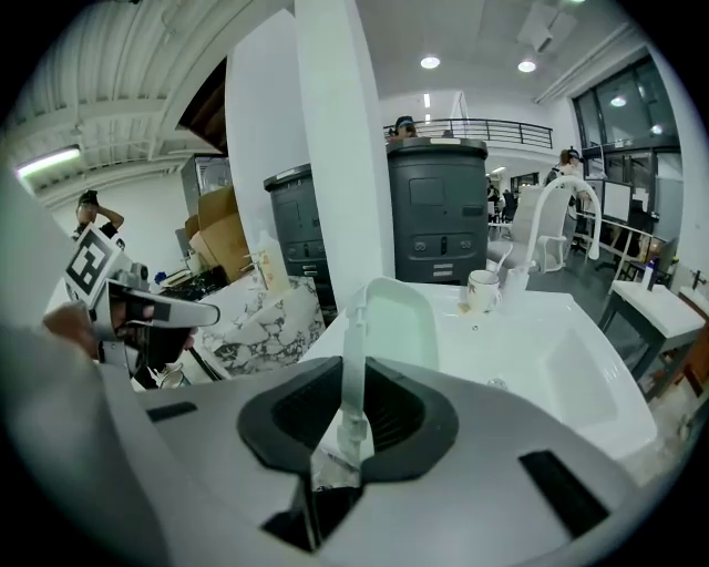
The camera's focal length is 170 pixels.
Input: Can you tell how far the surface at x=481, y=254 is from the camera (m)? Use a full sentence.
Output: The depth of the surface at x=481, y=254 is 0.730 m.
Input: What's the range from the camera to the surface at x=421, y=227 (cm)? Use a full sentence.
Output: The distance from the camera to the surface at x=421, y=227 is 72.6 cm.
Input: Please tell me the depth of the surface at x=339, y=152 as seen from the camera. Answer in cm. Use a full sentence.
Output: The estimated depth of the surface at x=339, y=152 from the camera is 43.7 cm.
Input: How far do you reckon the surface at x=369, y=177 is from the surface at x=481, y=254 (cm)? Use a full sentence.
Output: Taking depth into account, the surface at x=369, y=177 and the surface at x=481, y=254 are 69.1 cm apart.
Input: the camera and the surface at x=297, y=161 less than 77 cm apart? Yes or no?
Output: No.
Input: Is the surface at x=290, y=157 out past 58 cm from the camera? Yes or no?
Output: Yes.
